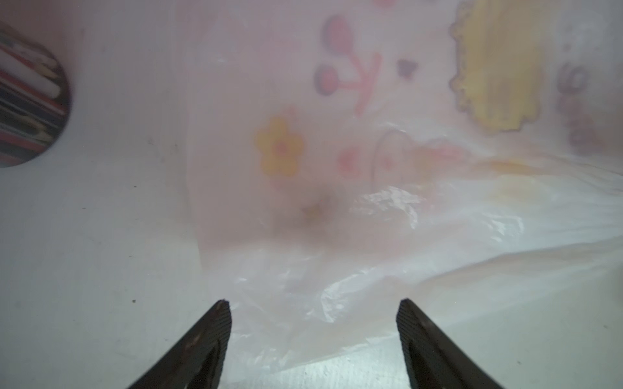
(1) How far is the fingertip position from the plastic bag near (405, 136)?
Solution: Roughly 12.4 centimetres
